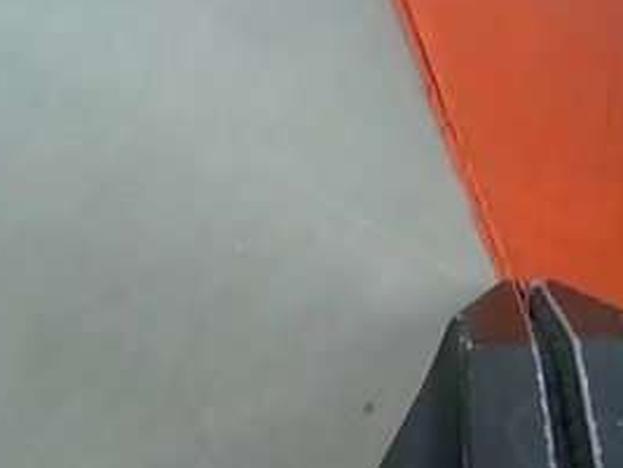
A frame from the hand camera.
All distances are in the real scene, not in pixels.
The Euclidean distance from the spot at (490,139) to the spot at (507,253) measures 1.7 centimeters.
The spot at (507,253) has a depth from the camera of 10.5 centimeters.
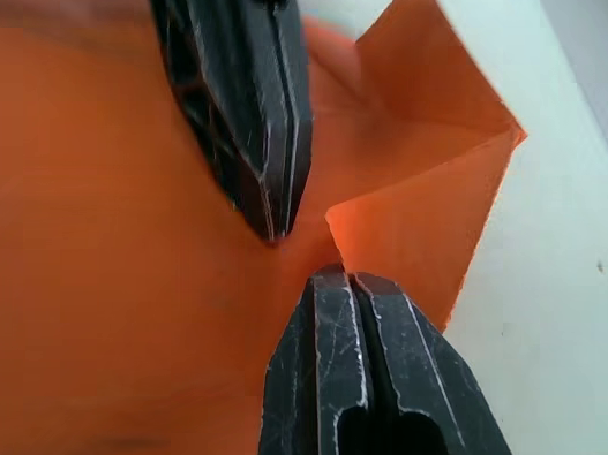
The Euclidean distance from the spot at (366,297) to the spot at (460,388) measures 2.3 centimeters.
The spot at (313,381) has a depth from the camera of 6.1 centimeters.
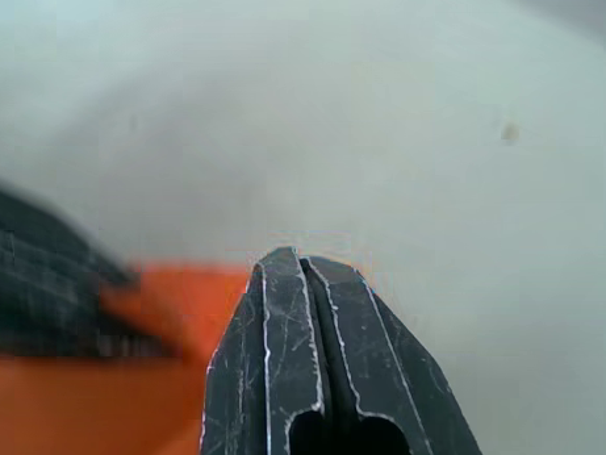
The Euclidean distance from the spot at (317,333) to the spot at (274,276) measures 1.7 centimeters.
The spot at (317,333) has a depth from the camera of 6.9 centimeters.
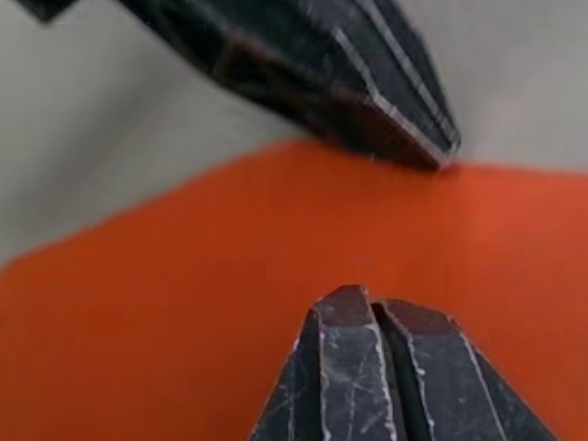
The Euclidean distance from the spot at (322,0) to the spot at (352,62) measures 1.1 centimeters.
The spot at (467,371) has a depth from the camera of 7.1 centimeters.
